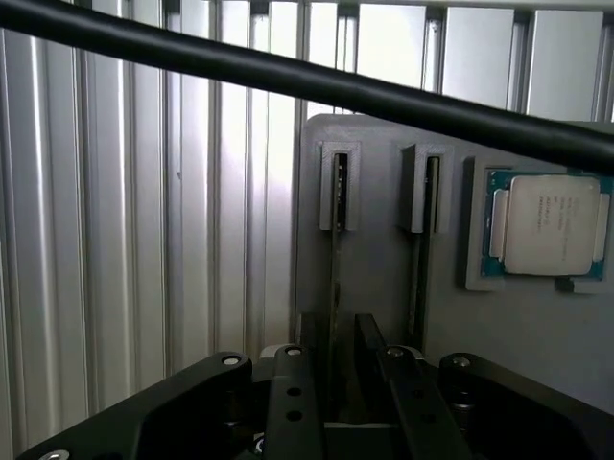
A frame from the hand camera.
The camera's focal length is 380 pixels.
Q: Can I get the width of the processor chip seen at (x=547, y=219)?
[A] 0.01 m
[B] 0.05 m
[C] 0.03 m
A: B
